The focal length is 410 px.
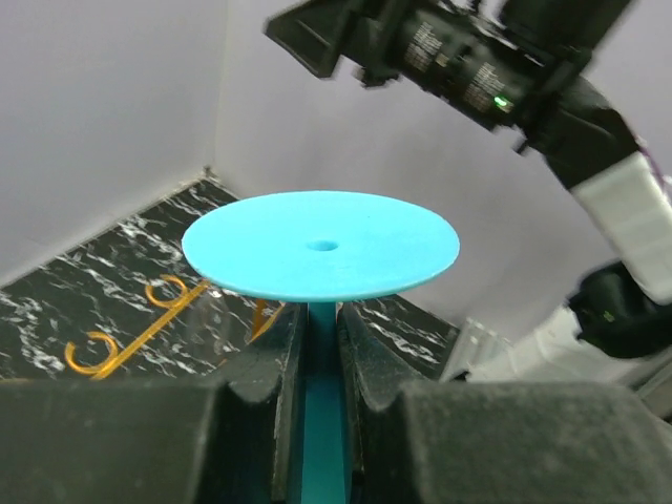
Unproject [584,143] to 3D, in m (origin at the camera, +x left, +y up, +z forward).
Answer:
(-0.197, 0.086, 0.314)

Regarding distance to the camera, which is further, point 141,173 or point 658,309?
point 141,173

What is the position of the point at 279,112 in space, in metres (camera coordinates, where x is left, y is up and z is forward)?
(0.105, 0.306, 0.889)

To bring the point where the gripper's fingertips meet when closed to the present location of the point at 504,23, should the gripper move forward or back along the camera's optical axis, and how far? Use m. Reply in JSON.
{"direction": "forward", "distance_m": 0.131}

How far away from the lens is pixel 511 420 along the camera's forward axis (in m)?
0.032

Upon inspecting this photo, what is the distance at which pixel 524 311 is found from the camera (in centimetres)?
82.5

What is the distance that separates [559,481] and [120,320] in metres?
0.777

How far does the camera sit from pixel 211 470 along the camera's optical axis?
0.041 meters

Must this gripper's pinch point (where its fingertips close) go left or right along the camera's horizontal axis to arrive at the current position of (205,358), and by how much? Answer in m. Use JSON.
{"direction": "left", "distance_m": 0.206}

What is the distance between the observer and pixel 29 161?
65.8 cm

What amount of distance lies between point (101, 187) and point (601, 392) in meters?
0.917

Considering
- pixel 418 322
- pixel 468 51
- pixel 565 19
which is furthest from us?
pixel 418 322

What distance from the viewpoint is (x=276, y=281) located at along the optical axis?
0.094m

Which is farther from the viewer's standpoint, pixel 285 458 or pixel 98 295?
pixel 98 295

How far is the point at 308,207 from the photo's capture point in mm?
139

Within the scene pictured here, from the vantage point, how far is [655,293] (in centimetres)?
39.6

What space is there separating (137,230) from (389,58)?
0.708m

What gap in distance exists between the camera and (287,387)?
0.257ft

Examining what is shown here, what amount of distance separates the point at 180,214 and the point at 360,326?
88.9 centimetres

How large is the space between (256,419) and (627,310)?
0.493 meters

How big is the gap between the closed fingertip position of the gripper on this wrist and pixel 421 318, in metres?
0.774

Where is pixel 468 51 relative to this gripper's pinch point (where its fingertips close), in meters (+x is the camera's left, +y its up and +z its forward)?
(-0.105, 0.168, 0.151)

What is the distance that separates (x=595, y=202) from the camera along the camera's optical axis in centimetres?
34.4

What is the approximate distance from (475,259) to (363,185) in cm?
27.1

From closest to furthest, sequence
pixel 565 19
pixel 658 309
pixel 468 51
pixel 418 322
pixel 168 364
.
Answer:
pixel 565 19, pixel 468 51, pixel 658 309, pixel 168 364, pixel 418 322

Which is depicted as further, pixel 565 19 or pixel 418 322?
pixel 418 322

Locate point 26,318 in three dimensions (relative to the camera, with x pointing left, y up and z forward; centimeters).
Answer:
(49.1, -10.4, 66.2)
